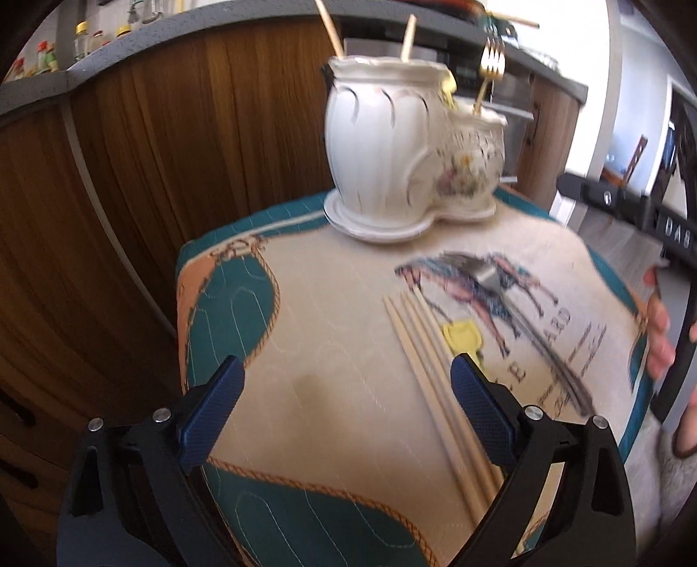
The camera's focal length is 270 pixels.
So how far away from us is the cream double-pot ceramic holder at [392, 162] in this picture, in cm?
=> Depth: 15.9 cm.
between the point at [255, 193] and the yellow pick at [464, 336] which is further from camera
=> The point at [255, 193], it's more distant.
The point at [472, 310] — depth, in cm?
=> Somewhere near 17.8 cm.
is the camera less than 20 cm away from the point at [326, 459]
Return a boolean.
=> True
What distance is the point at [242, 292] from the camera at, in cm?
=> 18.6 cm.
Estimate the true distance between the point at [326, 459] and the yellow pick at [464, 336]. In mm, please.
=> Close to 114 mm.
